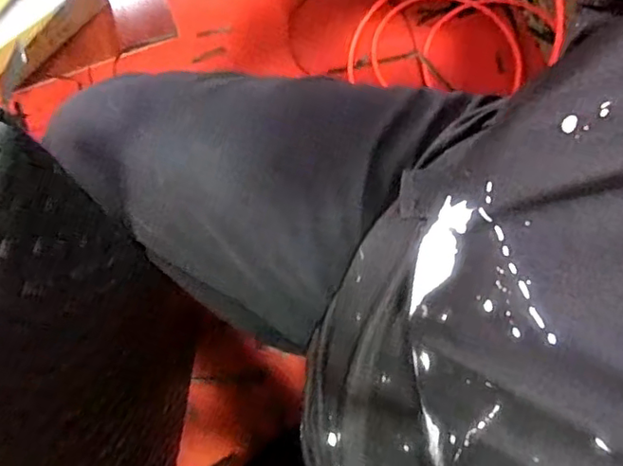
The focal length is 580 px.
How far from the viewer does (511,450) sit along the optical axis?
205 millimetres

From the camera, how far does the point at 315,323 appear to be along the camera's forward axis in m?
0.452

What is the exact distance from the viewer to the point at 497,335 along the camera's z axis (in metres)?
0.214

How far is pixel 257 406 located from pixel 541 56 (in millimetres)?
747

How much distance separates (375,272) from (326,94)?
14.9 centimetres

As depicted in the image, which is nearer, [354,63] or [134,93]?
[134,93]

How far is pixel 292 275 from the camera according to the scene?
40.8cm

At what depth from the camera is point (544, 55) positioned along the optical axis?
1014mm

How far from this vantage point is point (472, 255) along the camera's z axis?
0.232m

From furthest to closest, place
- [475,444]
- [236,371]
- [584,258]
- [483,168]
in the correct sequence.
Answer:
[236,371], [483,168], [475,444], [584,258]

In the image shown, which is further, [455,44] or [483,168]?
[455,44]

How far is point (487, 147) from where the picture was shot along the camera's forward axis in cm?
25.4

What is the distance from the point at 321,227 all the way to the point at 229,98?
114mm

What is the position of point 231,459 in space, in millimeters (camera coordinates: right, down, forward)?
(-113, 317, 839)

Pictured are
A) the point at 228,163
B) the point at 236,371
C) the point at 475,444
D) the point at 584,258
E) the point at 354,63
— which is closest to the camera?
the point at 584,258

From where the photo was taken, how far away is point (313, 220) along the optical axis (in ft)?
1.278

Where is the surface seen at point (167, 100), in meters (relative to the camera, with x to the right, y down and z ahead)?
(-0.101, -0.092, 0.398)

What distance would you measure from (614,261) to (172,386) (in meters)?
0.698

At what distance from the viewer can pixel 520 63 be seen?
990 mm

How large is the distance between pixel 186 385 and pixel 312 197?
0.519 metres

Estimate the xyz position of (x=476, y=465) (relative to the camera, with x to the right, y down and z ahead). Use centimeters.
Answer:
(5.9, 8.3, 21.8)

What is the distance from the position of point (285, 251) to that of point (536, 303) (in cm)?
21.4

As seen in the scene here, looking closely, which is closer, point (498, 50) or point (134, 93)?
point (134, 93)
